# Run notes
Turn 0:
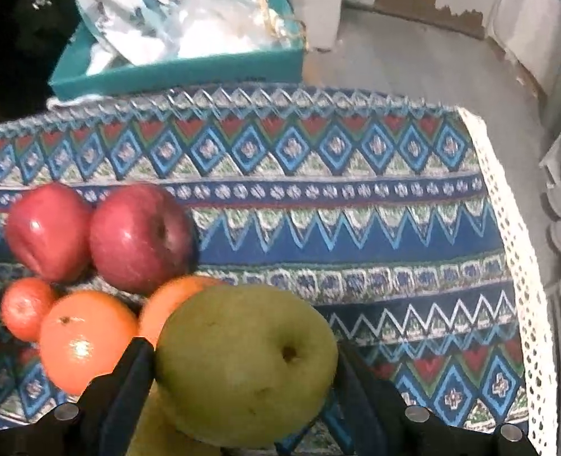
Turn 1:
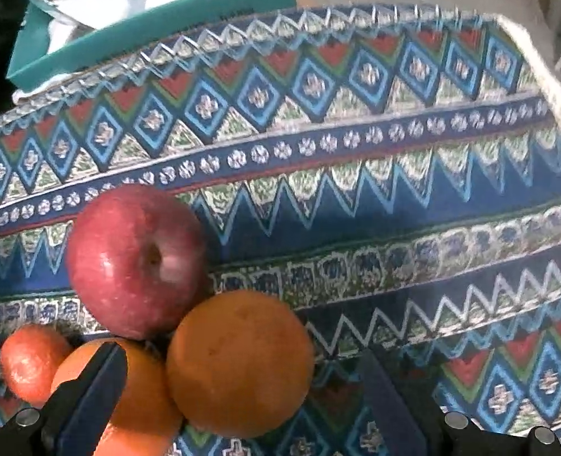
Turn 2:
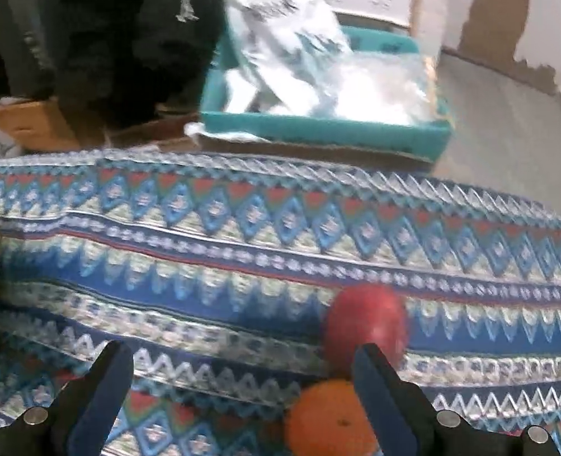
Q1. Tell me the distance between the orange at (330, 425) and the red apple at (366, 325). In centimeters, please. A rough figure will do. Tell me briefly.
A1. Roughly 7 centimeters.

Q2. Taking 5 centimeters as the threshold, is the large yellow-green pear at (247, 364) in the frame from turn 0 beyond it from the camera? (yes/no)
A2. Yes.

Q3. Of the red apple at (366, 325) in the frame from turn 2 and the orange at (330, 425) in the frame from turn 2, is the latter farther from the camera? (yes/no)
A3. No.

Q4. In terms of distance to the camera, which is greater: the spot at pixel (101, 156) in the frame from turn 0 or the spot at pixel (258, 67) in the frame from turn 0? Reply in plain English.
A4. Probably the spot at pixel (258, 67) in the frame from turn 0.

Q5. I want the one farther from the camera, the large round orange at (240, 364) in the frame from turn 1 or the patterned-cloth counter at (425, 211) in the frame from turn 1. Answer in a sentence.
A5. My answer is the patterned-cloth counter.

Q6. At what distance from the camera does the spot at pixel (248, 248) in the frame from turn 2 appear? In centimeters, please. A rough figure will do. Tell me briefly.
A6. Maybe 31 centimeters.

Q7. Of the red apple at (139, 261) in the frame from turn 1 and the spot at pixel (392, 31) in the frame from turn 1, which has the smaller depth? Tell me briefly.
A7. The red apple at (139, 261) in the frame from turn 1.

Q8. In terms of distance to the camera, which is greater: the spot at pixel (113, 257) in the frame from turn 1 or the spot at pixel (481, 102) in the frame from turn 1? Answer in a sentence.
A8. It's the spot at pixel (481, 102) in the frame from turn 1.

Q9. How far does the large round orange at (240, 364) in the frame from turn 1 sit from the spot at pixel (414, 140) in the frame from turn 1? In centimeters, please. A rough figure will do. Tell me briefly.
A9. About 16 centimeters apart.

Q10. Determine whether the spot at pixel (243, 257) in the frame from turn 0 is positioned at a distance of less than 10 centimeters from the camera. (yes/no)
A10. No.

